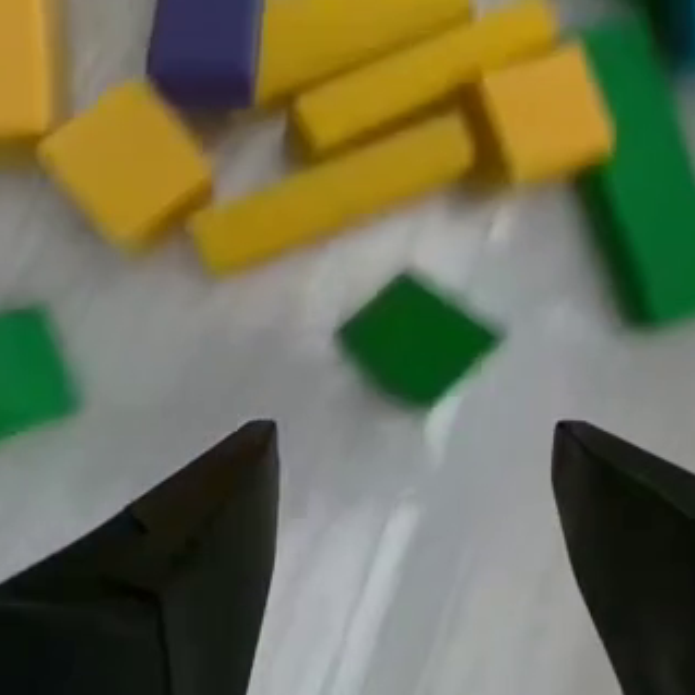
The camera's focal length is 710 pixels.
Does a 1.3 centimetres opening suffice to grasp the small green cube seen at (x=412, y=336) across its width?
No
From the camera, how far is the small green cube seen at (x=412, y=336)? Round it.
Around 19 centimetres
